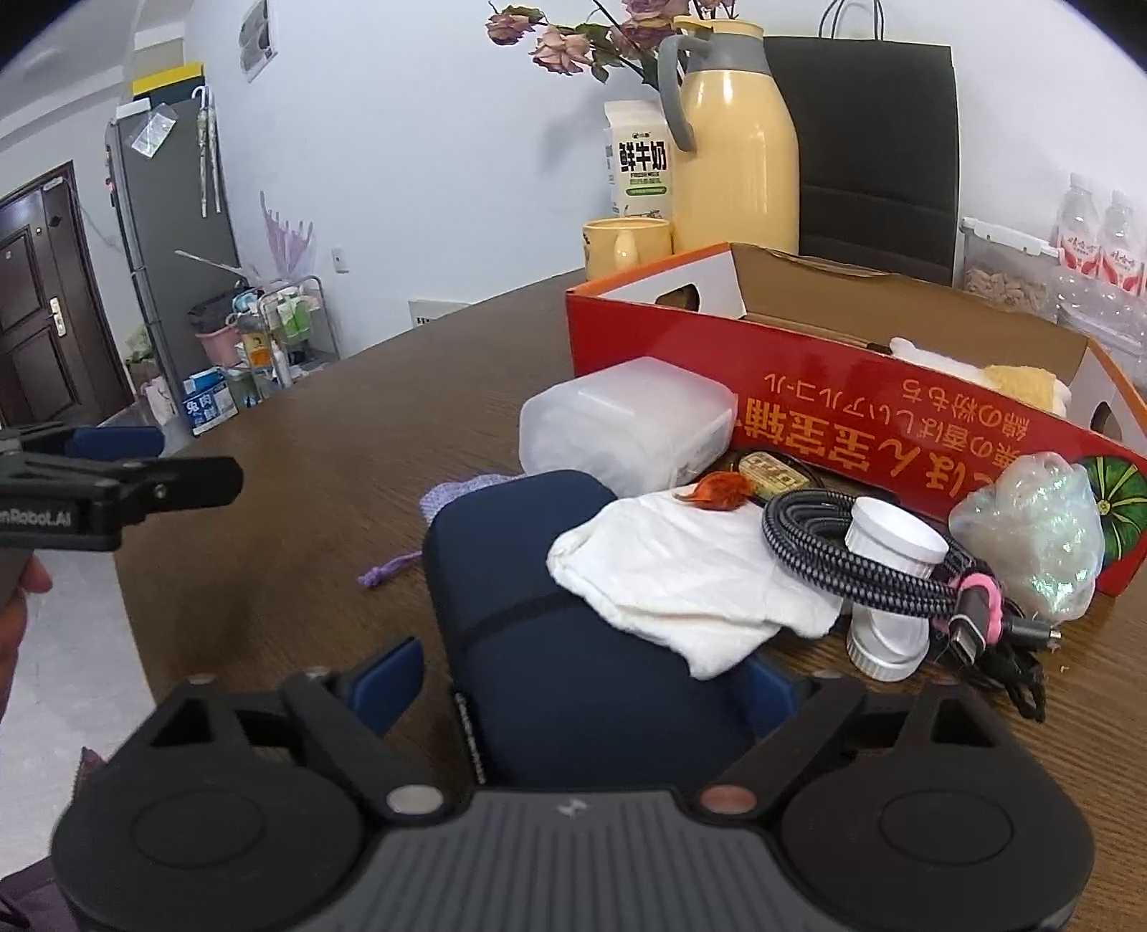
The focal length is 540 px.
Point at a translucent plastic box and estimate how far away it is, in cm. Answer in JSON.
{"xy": [624, 424], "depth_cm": 20.1}
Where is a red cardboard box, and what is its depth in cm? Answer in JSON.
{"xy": [861, 431], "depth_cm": 21.1}
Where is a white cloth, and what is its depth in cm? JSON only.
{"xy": [682, 567], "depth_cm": 14.5}
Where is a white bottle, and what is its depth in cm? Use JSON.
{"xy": [890, 639], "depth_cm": 14.4}
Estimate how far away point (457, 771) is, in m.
0.143
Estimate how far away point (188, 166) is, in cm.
166.4
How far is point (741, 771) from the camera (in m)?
0.063
